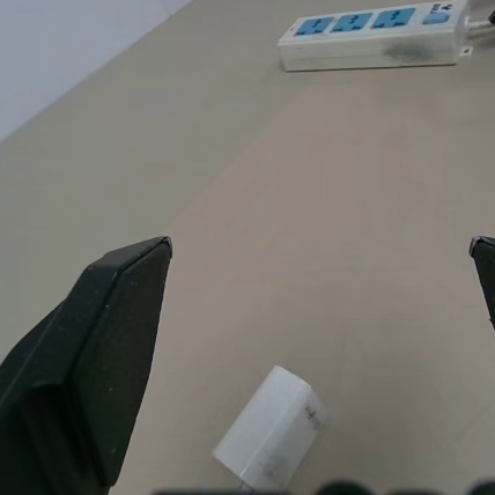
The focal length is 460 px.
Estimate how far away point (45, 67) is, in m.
0.57
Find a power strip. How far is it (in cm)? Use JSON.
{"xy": [423, 32], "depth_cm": 36.9}
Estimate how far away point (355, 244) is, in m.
0.28
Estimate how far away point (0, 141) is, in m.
0.55
